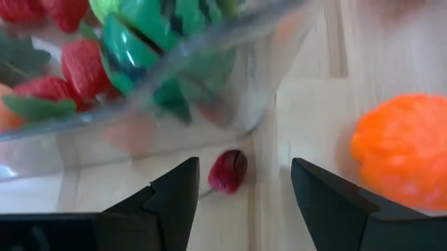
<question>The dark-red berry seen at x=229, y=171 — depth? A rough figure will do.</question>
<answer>about 117 millimetres</answer>
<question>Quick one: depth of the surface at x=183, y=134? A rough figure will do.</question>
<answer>about 138 millimetres</answer>
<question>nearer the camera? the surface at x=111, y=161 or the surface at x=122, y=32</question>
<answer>the surface at x=122, y=32</answer>
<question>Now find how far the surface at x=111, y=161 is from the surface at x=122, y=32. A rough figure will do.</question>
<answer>about 84 millimetres</answer>
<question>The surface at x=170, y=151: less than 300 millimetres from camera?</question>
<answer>yes</answer>
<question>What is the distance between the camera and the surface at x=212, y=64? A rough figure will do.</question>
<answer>about 98 millimetres</answer>
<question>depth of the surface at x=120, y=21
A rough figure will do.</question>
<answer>about 88 millimetres</answer>
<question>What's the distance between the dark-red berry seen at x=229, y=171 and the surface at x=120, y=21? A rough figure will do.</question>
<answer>about 83 millimetres</answer>
